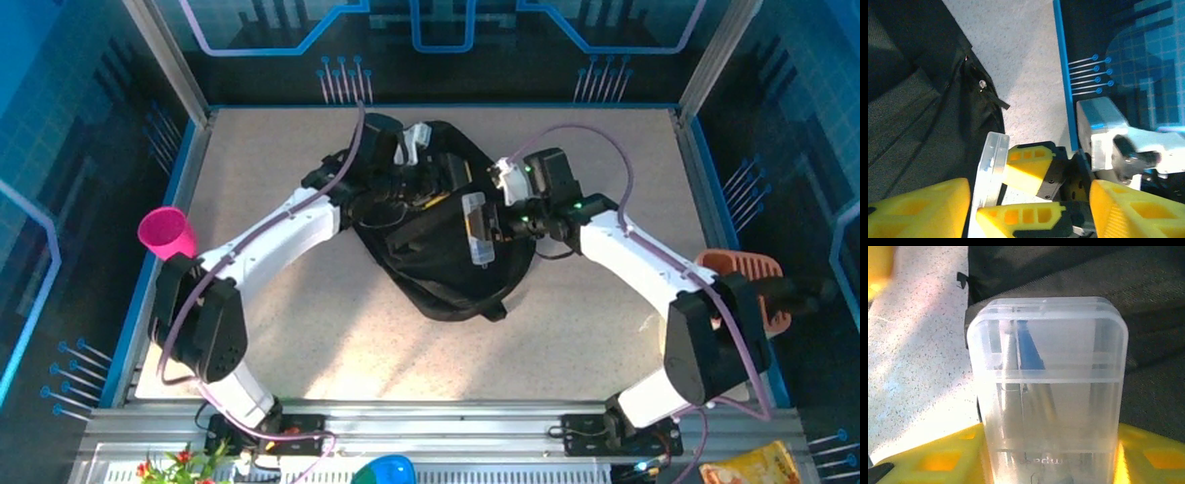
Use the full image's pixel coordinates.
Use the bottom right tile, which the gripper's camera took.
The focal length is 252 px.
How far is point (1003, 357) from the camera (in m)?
0.067
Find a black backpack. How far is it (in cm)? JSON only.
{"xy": [1149, 302], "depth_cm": 15.5}
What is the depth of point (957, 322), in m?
0.360
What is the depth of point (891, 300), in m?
0.470
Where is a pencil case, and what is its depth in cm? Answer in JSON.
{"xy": [1048, 385], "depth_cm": 6.9}
